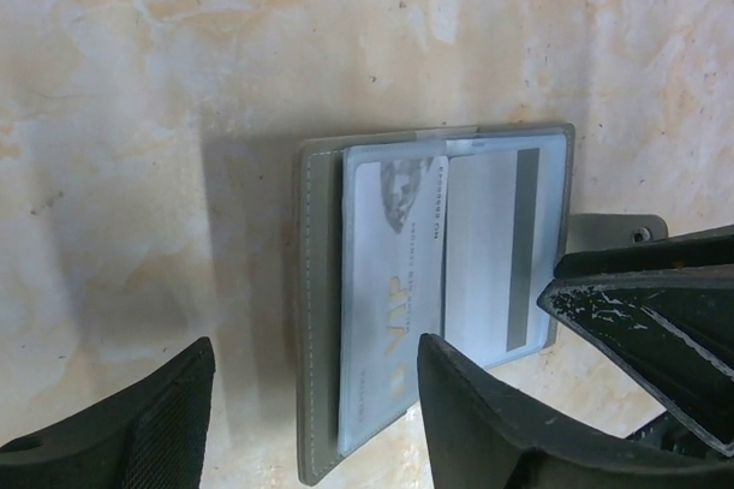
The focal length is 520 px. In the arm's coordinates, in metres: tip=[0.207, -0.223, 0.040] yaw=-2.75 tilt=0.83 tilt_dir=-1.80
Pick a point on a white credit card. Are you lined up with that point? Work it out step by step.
White credit card: at (394, 174)
Going straight down, the gripper lands at: (319, 347)
Gap right in the picture: about 0.026 m
Gap up in the picture: about 0.049 m
Picture right, in the arm's axes = (cos(yaw), sin(yaw)) = (cos(-2.75), sin(-2.75)) = (-0.924, -0.382)
Picture up, in the arm's axes = (-sin(yaw), cos(yaw)) = (0.382, -0.924)
Move = gap right * picture right + gap up * picture up = 0.026 * (-0.924, -0.382) + 0.049 * (0.382, -0.924) = (-0.005, -0.055) m
Goal = tip + move = (0.207, -0.223) + (-0.005, -0.055) = (0.202, -0.278) m
Length of the move = sqrt((-0.005)^2 + (-0.055)^2) = 0.055 m
Lined up (within 0.02 m)? 0.055 >= 0.02, so no
